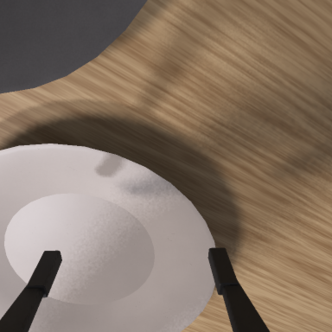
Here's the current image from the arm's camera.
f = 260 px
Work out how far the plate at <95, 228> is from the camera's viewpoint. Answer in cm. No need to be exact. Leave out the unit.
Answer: 18
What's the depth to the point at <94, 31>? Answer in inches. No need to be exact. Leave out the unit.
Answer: 4
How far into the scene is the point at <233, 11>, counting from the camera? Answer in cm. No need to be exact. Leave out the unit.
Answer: 13
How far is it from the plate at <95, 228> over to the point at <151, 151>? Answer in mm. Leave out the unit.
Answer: 69
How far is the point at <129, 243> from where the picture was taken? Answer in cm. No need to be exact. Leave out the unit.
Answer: 18
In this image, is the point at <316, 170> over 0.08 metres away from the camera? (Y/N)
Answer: Y
